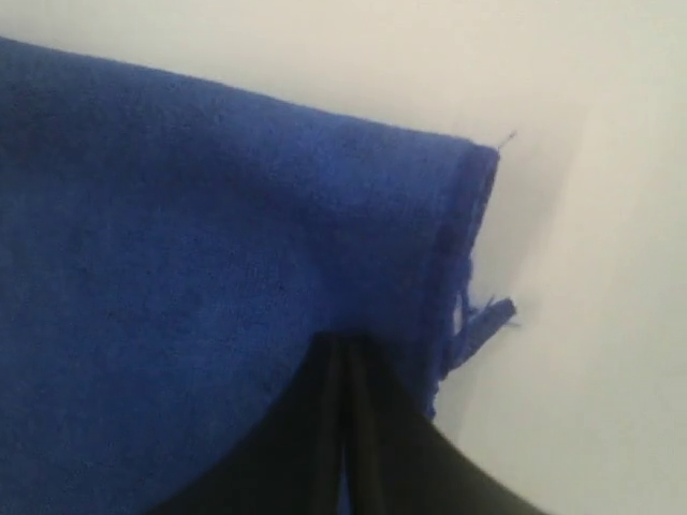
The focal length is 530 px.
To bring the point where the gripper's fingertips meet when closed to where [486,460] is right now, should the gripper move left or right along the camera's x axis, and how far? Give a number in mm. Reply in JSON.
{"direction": "right", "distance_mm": 34}

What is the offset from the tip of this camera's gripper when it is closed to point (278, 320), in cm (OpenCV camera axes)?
(-1.4, -1.2, 0.0)

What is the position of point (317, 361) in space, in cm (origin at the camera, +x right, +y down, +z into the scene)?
(-0.5, 2.4, 10.0)

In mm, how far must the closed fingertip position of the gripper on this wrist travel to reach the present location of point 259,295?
26

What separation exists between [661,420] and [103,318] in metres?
0.13

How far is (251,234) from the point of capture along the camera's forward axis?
0.401ft

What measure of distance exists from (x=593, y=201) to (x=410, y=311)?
0.05m

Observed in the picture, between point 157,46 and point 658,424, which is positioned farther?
point 157,46

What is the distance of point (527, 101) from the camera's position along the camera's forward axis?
0.416 ft

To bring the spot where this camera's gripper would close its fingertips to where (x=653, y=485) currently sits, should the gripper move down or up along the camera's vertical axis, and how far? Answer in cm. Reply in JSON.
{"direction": "down", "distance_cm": 2.4}

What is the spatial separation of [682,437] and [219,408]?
0.341 feet

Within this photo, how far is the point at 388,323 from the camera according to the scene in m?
0.11

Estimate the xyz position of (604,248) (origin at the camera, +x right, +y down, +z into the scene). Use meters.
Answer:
(0.060, 0.003, 0.123)

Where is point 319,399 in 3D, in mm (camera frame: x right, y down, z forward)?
(-4, 27, 87)

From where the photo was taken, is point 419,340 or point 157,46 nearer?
point 419,340

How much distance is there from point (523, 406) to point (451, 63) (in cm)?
8.3

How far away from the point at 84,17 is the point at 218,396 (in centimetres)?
10.9

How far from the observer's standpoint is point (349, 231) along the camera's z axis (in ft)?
0.38

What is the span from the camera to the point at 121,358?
0.13 m

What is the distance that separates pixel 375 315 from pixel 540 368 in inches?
1.66

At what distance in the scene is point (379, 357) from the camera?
10.4 cm

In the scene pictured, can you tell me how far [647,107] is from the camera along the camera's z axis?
0.12 meters

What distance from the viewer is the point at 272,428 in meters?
0.08

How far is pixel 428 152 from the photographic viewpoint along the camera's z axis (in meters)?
0.11
